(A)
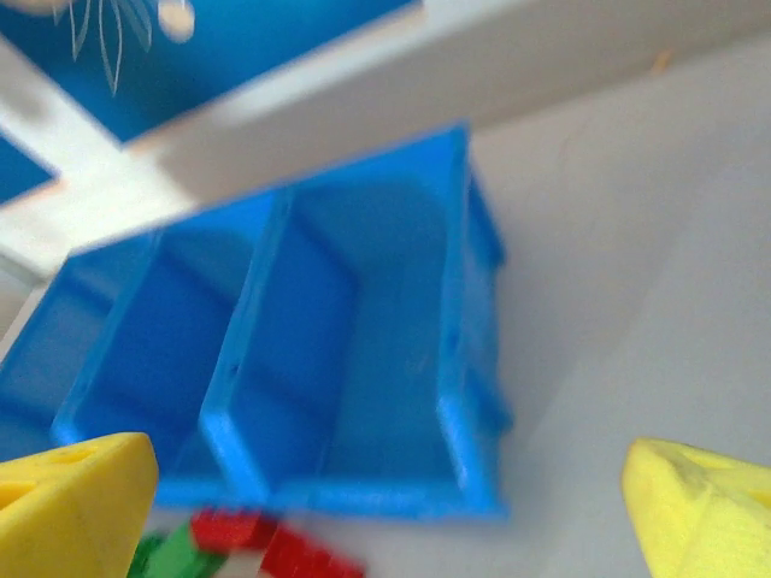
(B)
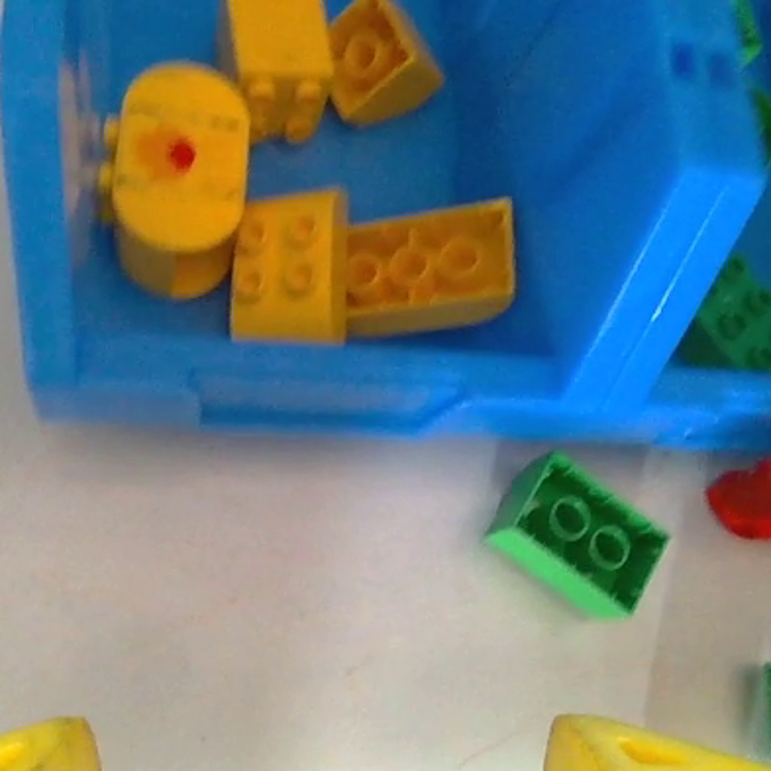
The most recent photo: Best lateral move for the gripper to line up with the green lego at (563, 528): right.
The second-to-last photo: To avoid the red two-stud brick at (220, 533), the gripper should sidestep right.
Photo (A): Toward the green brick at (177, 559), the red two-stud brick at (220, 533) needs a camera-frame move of 3cm to the left, 2cm down and 0cm forward.
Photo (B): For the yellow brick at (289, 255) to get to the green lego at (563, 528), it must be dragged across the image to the right.
